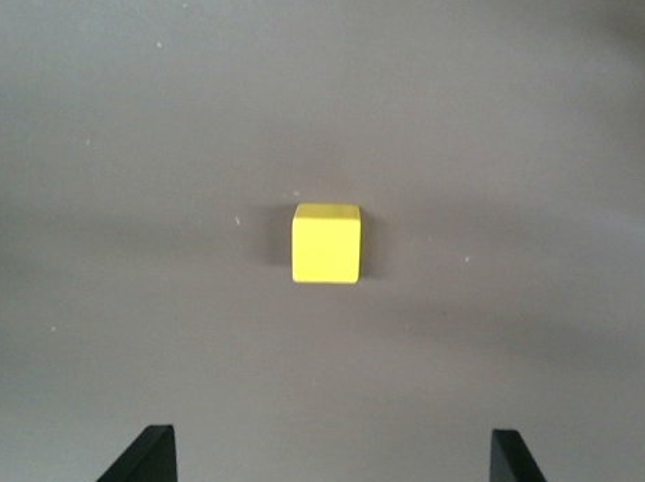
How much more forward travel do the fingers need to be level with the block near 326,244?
about 239 millimeters

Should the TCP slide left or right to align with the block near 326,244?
left

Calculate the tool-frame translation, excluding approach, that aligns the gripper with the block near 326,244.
22 millimeters left and 35 millimeters up

